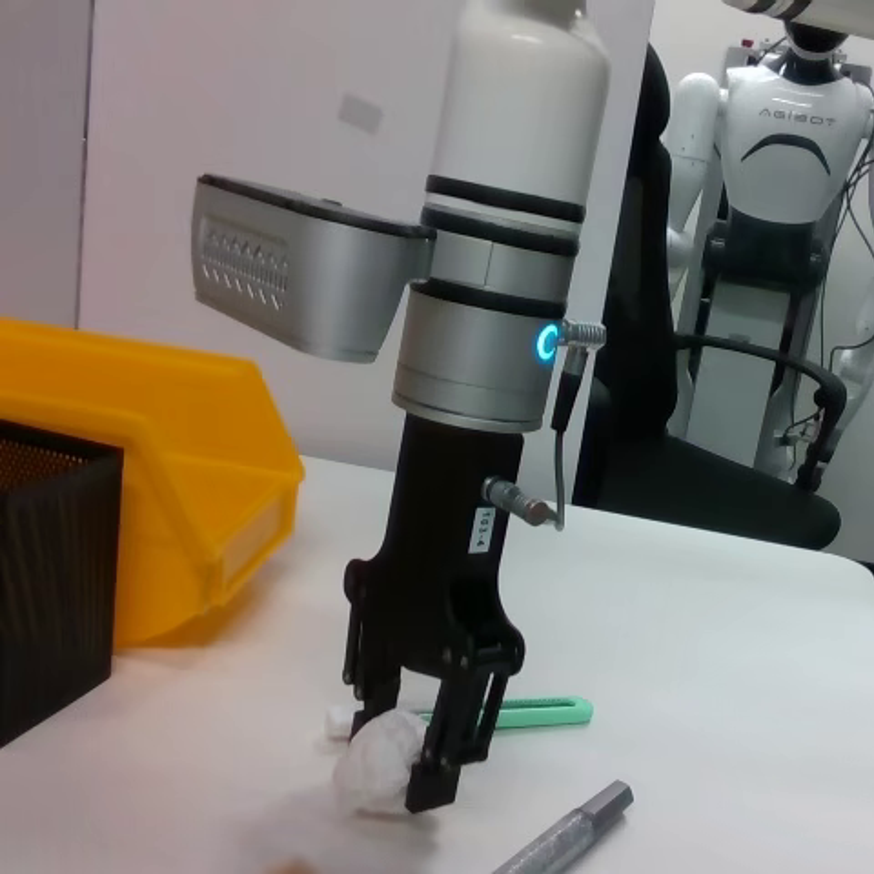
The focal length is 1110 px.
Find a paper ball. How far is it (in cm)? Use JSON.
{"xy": [379, 771], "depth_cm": 42.2}
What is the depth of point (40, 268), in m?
0.804
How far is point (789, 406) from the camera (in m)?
2.689
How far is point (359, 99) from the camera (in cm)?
81.5
